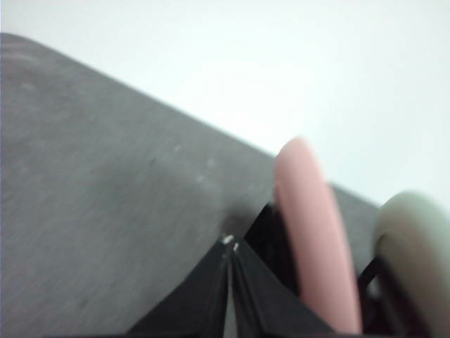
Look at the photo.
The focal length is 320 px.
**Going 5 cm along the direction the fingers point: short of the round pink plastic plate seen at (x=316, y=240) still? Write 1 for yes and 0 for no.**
1

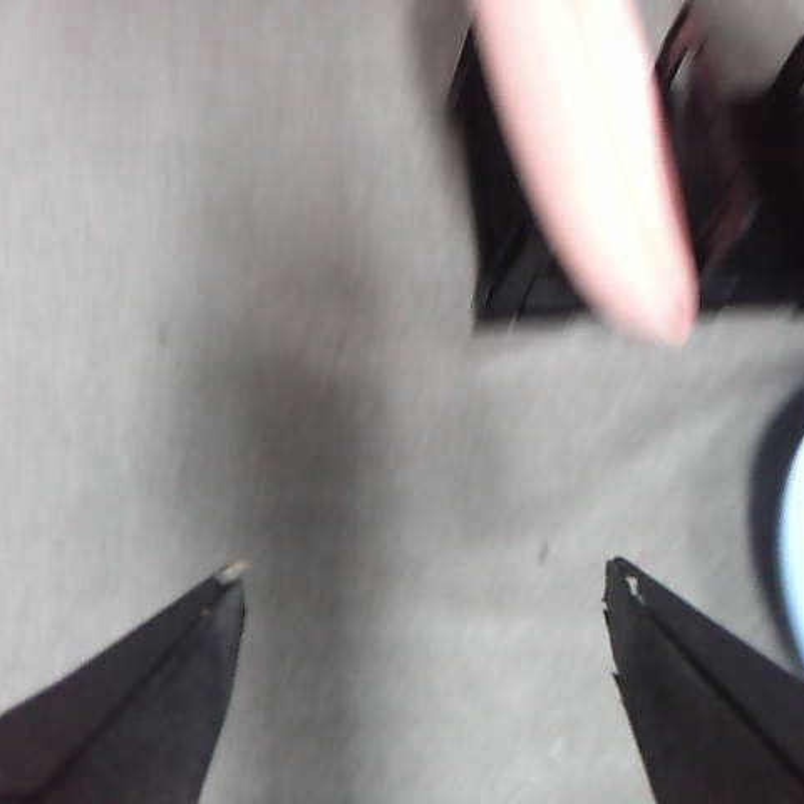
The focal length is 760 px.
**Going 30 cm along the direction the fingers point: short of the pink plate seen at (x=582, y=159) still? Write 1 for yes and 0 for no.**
0

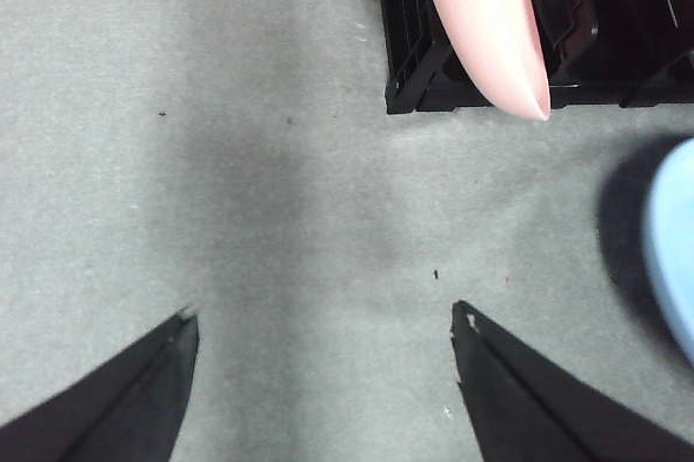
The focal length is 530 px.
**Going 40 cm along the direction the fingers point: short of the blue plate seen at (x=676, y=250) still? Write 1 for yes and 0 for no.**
0

